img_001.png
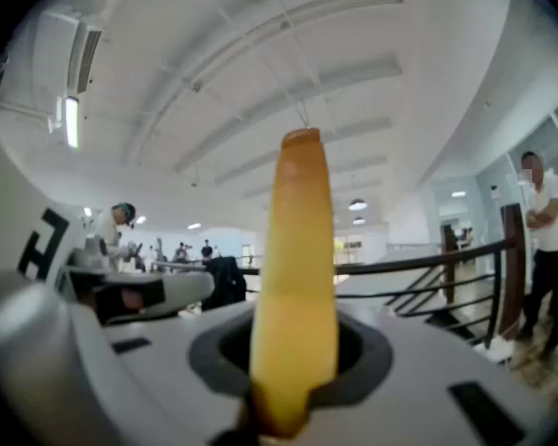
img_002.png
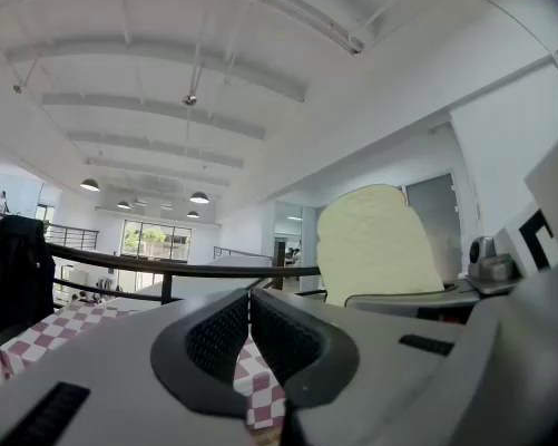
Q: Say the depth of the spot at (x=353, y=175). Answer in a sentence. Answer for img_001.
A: That's 4.32 meters.
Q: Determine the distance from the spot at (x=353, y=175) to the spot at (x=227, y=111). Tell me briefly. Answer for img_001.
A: About 3.92 meters, straight-line.
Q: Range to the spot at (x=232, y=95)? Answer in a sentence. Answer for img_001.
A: Its depth is about 2.07 meters.
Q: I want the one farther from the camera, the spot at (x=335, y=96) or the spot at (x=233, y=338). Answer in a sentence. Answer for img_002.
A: The spot at (x=335, y=96), it's more distant.
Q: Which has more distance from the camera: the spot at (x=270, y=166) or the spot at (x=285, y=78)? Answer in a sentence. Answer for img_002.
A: The spot at (x=270, y=166) is deeper.
